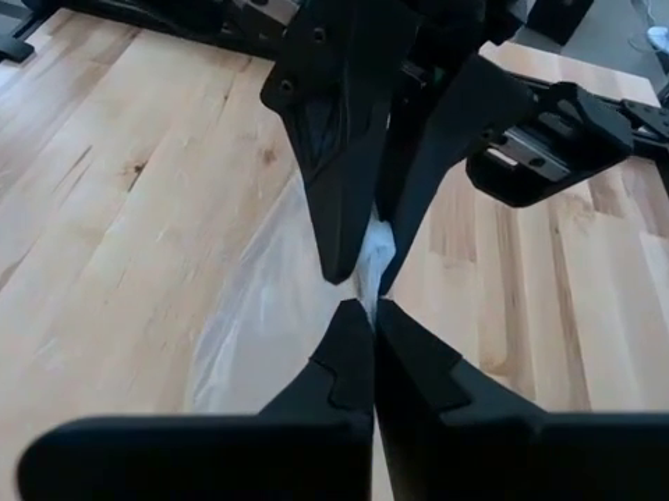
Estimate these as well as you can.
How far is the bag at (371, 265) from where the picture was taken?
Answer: 4.7in
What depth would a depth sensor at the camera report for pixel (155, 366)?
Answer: 11.9in
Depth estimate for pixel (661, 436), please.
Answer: 1.4in
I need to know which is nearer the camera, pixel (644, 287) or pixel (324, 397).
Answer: pixel (324, 397)
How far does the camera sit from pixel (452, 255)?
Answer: 15.9in
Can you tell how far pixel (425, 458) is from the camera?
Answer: 2.5in
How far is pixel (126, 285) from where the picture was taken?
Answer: 13.0in
